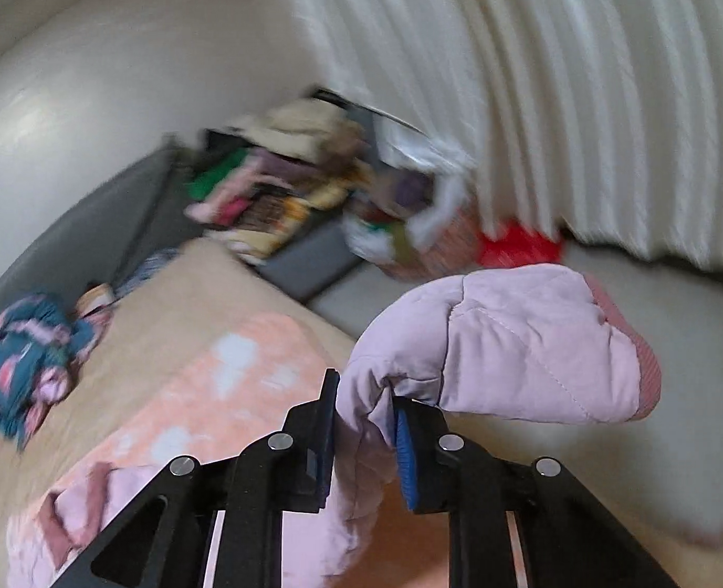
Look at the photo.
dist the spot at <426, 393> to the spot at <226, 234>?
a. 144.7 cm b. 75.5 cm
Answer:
a
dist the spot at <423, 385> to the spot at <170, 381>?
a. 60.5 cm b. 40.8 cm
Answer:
a
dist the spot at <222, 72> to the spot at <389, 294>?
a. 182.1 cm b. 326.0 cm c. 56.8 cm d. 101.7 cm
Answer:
a
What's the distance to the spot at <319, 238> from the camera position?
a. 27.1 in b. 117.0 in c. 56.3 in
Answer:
c
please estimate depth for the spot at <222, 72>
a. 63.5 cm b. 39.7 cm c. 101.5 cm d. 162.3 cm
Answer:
d
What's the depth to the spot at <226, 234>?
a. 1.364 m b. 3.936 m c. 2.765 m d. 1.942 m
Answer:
a
